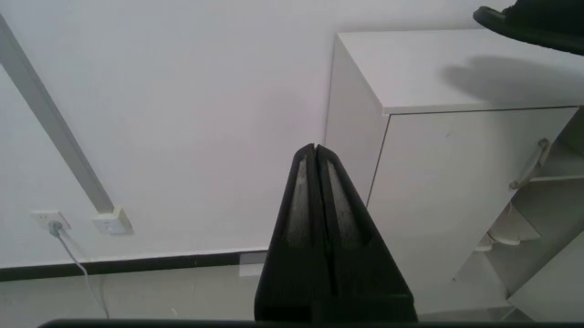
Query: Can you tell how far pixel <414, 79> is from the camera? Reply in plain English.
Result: The distance from the camera to pixel <414, 79> comes out to 39.4 cm.
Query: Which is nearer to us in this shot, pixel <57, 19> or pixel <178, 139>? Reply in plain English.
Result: Between pixel <178, 139> and pixel <57, 19>, the nearer to the camera turns out to be pixel <57, 19>.
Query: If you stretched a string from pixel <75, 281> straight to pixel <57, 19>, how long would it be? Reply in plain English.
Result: Taking depth into account, pixel <75, 281> and pixel <57, 19> are 86.3 cm apart.
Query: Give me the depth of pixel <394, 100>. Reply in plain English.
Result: From the look of it, pixel <394, 100> is 35.2 cm from the camera.
